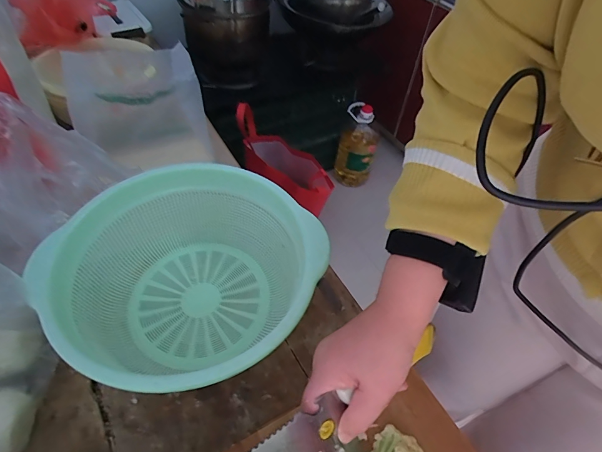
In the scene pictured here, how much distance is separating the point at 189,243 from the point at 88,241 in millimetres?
138

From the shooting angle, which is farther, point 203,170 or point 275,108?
point 275,108

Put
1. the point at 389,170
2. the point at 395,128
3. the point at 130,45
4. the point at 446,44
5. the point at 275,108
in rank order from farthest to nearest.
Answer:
the point at 395,128 → the point at 389,170 → the point at 275,108 → the point at 130,45 → the point at 446,44

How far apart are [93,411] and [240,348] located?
0.173 meters

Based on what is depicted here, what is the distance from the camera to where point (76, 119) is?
0.719 metres

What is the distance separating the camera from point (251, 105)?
1.210 metres

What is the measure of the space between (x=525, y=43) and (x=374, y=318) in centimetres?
22.8

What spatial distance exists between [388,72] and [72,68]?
1.327 meters

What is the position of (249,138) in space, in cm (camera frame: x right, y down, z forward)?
(-18.5, -31.5, 132.3)

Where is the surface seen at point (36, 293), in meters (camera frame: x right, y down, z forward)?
(-0.253, 0.064, 0.352)

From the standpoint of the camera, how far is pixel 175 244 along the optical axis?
53.6 centimetres

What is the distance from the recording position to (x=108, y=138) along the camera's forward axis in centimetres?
80.3

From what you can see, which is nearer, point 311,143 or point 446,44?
point 446,44

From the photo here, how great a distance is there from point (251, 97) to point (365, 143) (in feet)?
1.708

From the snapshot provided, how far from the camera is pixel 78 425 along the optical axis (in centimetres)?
39.8

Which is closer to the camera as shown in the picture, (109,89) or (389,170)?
(109,89)

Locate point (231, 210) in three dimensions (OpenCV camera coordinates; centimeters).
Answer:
(-10.0, -2.2, 52.7)

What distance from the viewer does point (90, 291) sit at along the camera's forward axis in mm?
430

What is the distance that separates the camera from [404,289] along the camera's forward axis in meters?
0.303

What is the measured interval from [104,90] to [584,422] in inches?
34.64

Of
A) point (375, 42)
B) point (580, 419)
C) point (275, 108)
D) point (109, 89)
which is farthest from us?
point (375, 42)

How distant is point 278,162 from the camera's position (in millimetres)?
1350

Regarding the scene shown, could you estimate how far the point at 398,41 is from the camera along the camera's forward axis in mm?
1555
